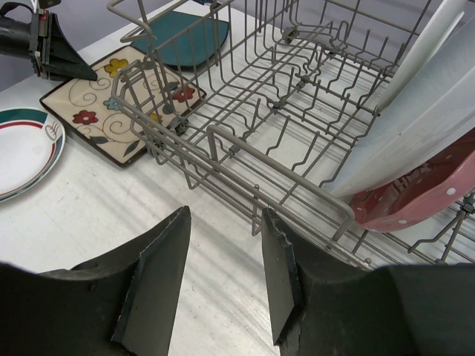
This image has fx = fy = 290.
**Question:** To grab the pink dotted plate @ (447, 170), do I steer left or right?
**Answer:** Right, as far as I can tell.

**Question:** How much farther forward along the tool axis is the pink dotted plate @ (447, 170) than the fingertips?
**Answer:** Around 8.0 centimetres to go.

